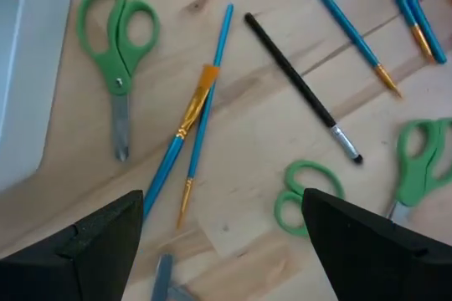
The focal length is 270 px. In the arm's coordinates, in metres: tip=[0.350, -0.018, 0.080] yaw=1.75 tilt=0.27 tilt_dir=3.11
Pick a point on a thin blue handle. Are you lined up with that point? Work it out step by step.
Thin blue handle: pixel (173, 150)
Going straight down, the gripper lands at: (205, 168)
Gap right in the image ≈ -0.024 m
Gap up in the image ≈ 0.013 m
Image right, in the arm's axes = (cos(yaw), sin(yaw)) = (cos(1.75), sin(1.75)) = (-0.178, 0.984)
Image up, in the arm's axes = (-sin(yaw), cos(yaw)) = (-0.984, -0.178)
Move = gap right × image right + gap up × image up = -0.024 × (-0.178, 0.984) + 0.013 × (-0.984, -0.178) = (-0.009, -0.026) m
Target = tip + move = (0.350, -0.018) + (-0.009, -0.026) = (0.341, -0.044) m
Distance to move = √((-0.009)² + (-0.026)²) = 0.028 m
Lined up (within 0.02 m)? 0.028 ≥ 0.02, so no
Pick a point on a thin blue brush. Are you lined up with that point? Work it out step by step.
Thin blue brush: pixel (201, 133)
Going straight down, the gripper lands at: (205, 168)
Gap right in the image ≈ -0.003 m
Gap up in the image ≈ 0.026 m
Image right, in the arm's axes = (cos(yaw), sin(yaw)) = (cos(1.75), sin(1.75)) = (-0.178, 0.984)
Image up, in the arm's axes = (-sin(yaw), cos(yaw)) = (-0.984, -0.178)
Move = gap right × image right + gap up × image up = -0.003 × (-0.178, 0.984) + 0.026 × (-0.984, -0.178) = (-0.025, -0.008) m
Target = tip + move = (0.350, -0.018) + (-0.025, -0.008) = (0.325, -0.026) m
Distance to move = √((-0.025)² + (-0.008)²) = 0.026 m
Lined up (within 0.02 m)? 0.026 ≥ 0.02, so no
